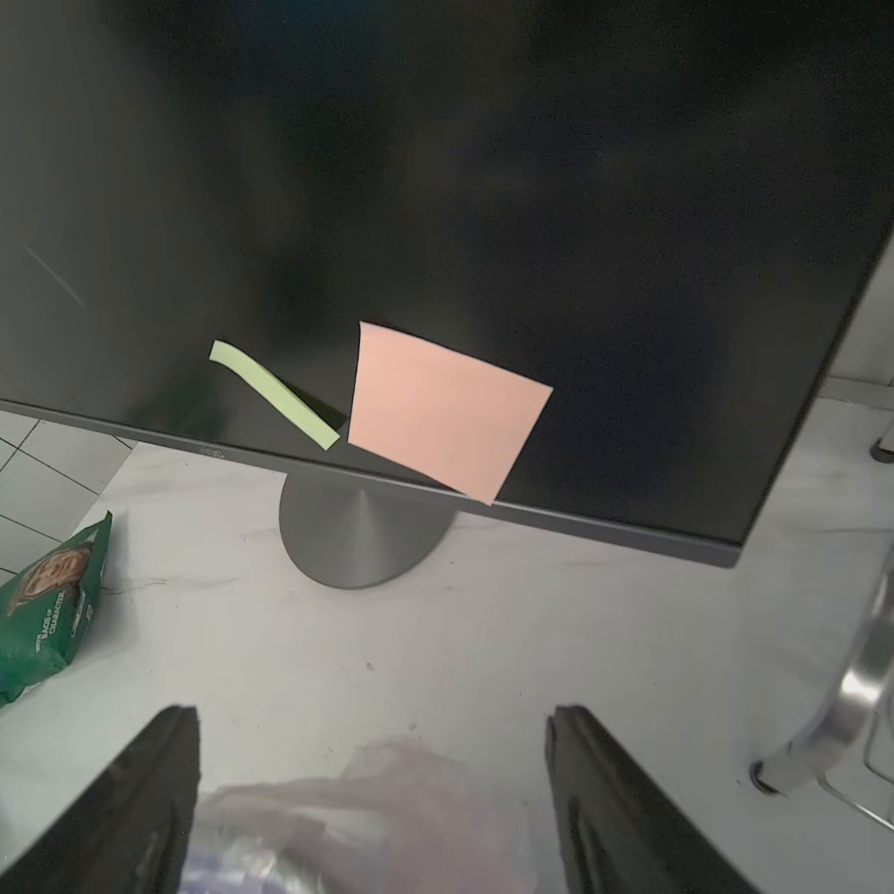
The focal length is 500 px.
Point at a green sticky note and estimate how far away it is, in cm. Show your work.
Position in the image: (227, 355)
Opposite edges: (213, 344), (335, 442)
Size in pixels = sqrt((335 - 213)^2 + (442 - 344)^2) = 156 px
True size ≈ 7.8 cm
Distance = focal length * true size / size in pixels = 500 * 7.8 / 156 = 25.0 cm
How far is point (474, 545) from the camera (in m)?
0.448
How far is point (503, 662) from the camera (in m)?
0.391
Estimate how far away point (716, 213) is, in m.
0.118
